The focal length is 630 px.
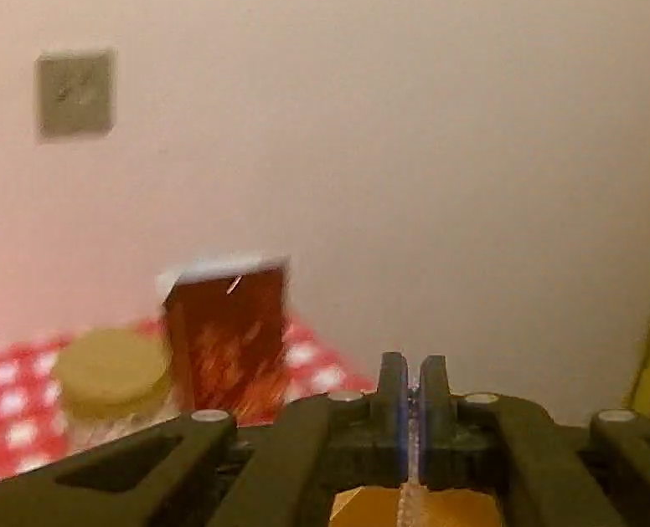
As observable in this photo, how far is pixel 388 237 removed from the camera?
0.928 metres

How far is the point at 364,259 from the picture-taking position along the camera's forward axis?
91.8 cm

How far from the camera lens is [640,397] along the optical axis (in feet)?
5.465

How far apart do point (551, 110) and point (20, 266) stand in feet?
2.855

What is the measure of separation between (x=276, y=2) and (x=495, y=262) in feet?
2.025

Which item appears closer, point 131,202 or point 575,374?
point 131,202

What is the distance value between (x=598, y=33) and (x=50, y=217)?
950mm

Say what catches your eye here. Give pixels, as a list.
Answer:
- thin silvery chain (410, 498)

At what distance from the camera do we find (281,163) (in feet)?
2.582

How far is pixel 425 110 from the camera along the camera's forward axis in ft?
2.871

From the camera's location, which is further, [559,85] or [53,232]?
[559,85]

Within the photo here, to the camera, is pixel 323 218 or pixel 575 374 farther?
pixel 575 374

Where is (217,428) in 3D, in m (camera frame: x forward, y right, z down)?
(0.094, -0.017, 0.026)

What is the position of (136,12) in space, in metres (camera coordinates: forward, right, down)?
(0.618, -0.212, -0.264)

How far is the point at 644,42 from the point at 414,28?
603mm

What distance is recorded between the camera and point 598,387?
152.1 centimetres

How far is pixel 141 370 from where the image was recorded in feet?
1.477

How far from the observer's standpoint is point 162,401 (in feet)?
1.481
